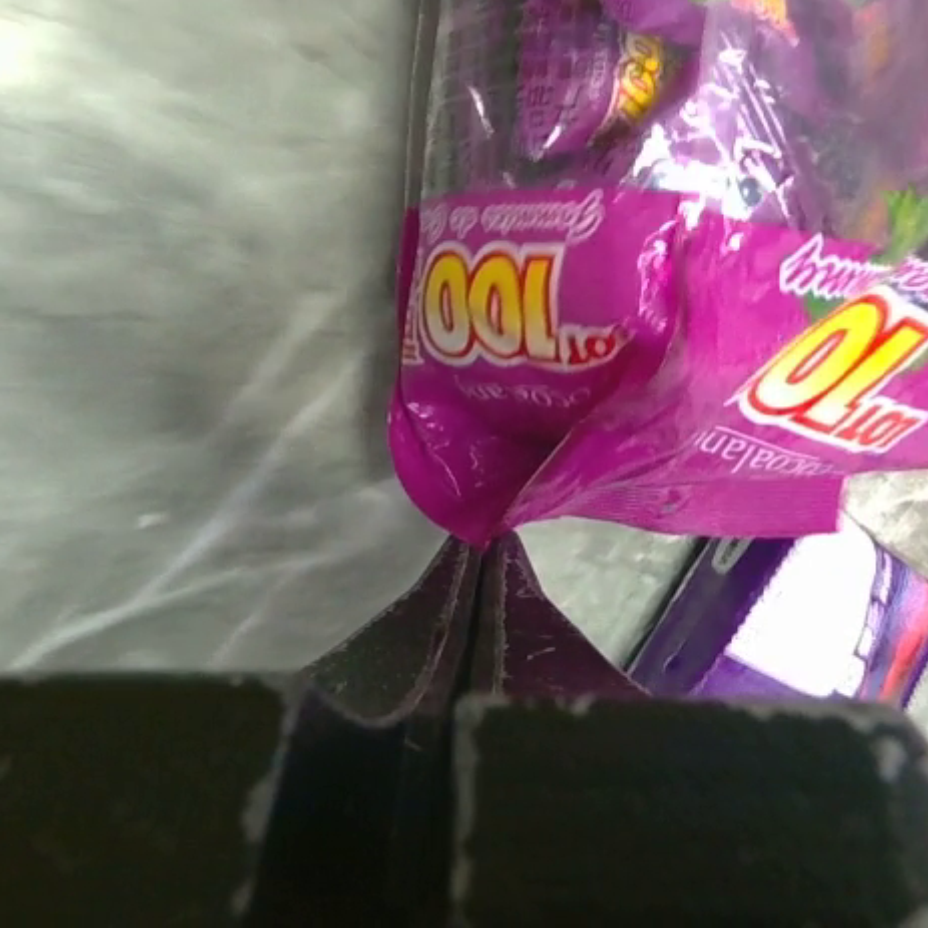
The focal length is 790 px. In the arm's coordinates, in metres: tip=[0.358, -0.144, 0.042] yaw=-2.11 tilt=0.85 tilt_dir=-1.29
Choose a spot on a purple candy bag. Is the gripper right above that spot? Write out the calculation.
Purple candy bag: pixel (704, 301)
Spot straight below the gripper: (410, 499)
Offset right in the picture: about 0.009 m
Offset up in the picture: about 0.050 m
Picture right, in the arm's axes = (cos(yaw), sin(yaw)) = (cos(-2.11), sin(-2.11)) = (-0.513, -0.858)
Picture up, in the arm's axes = (-sin(yaw), cos(yaw)) = (0.858, -0.513)
Move = offset right * picture right + offset up * picture up = 0.009 * (-0.513, -0.858) + 0.050 * (0.858, -0.513) = (0.038, -0.033) m
Target = tip + move = (0.358, -0.144) + (0.038, -0.033) = (0.396, -0.177) m
Length of the move = sqrt(0.038^2 + (-0.033)^2) = 0.050 m
Lined up (within 0.02 m)? 0.050 >= 0.02, so no
